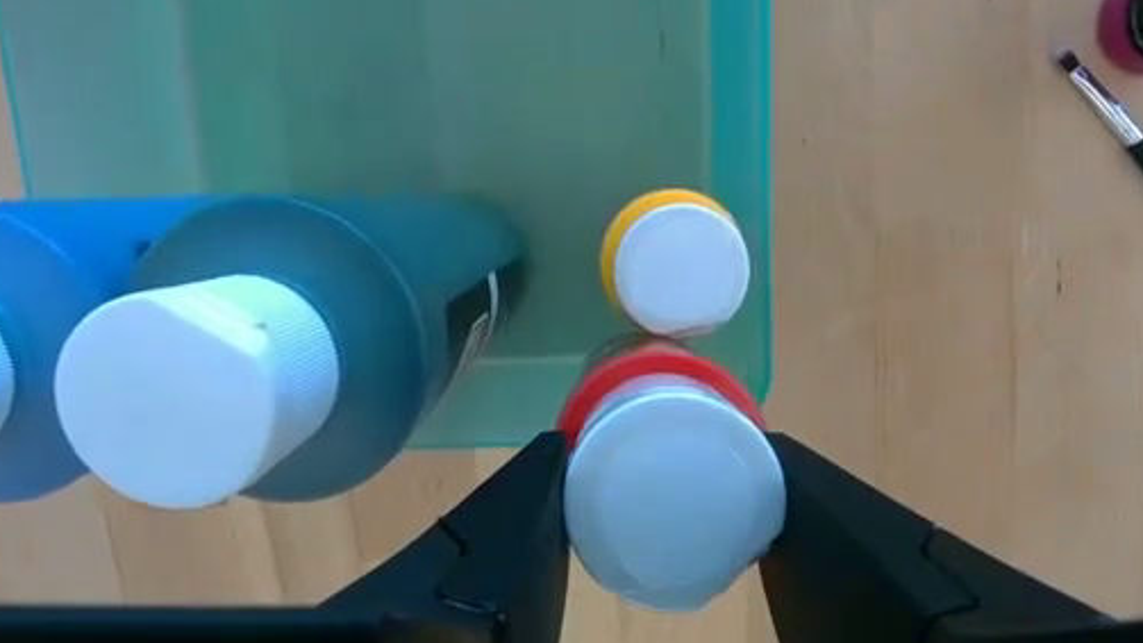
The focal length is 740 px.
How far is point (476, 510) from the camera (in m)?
0.078
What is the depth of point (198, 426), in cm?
8.6
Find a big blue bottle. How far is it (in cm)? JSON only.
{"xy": [253, 376], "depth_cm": 8.6}
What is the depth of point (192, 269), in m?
0.107
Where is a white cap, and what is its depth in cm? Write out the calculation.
Location: (198, 378)
Edge pixels: (180, 287), (219, 501)
Size in pixels = √((219 - 180)² + (501 - 287)²) = 218 px
True size ≈ 2.6 cm
Depth = focal length · true size / size in pixels = 740 · 2.6 / 218 = 8.8 cm
